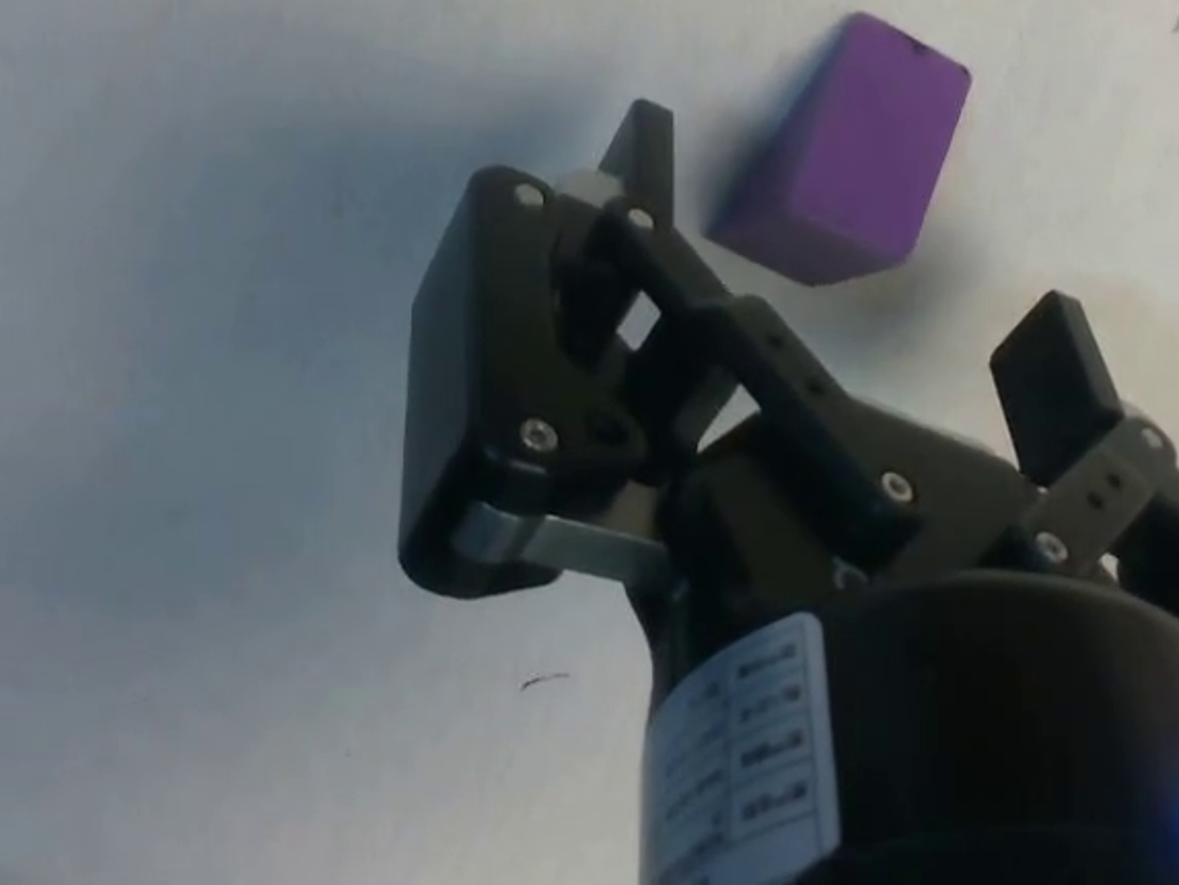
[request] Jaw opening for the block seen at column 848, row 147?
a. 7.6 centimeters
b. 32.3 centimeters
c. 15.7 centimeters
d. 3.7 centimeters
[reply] d
